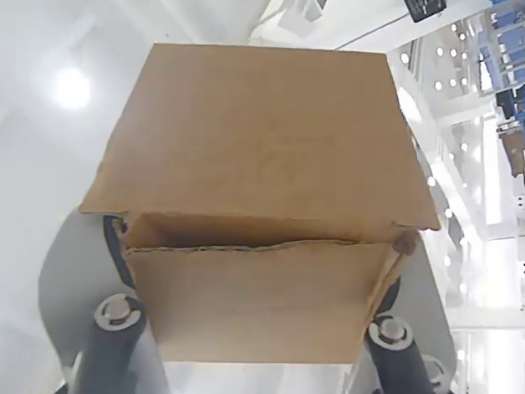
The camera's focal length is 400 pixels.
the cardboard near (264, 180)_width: 0.086m
